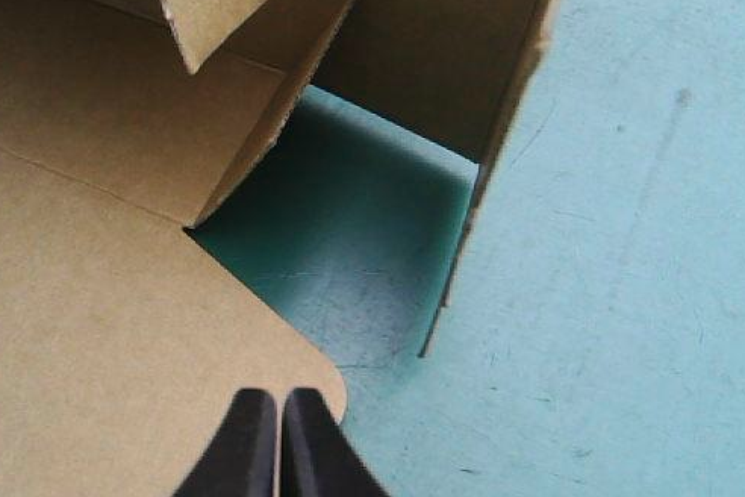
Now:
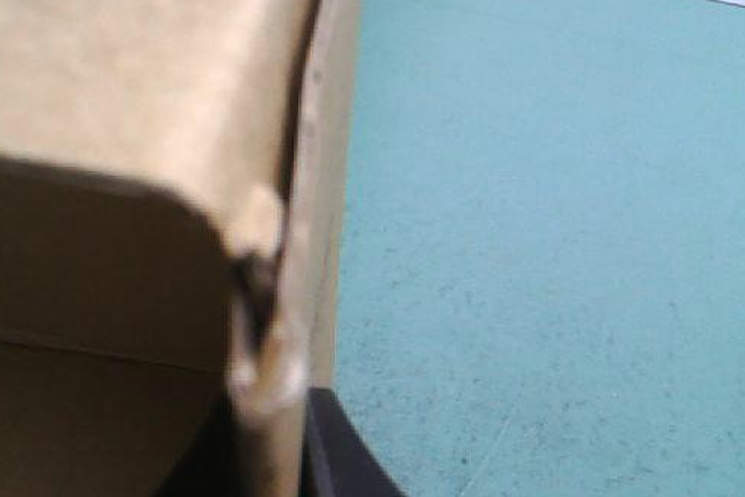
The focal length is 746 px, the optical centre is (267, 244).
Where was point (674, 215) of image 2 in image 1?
out of view
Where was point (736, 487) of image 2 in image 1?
out of view
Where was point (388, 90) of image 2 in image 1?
out of view
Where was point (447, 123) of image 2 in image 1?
out of view
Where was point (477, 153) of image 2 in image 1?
out of view
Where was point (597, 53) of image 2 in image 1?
out of view
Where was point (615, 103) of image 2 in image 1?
out of view
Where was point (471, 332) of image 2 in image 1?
out of view
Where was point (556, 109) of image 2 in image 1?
out of view
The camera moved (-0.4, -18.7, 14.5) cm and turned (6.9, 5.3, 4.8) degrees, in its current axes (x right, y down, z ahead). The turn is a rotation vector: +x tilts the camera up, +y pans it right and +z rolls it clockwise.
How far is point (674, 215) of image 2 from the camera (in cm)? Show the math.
Match in image 1: out of view, so can't triangulate
Depth by eye ≈ 34.2 cm
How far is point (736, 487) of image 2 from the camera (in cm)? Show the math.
Match in image 1: out of view, so can't triangulate
Depth by eye ≈ 27.4 cm
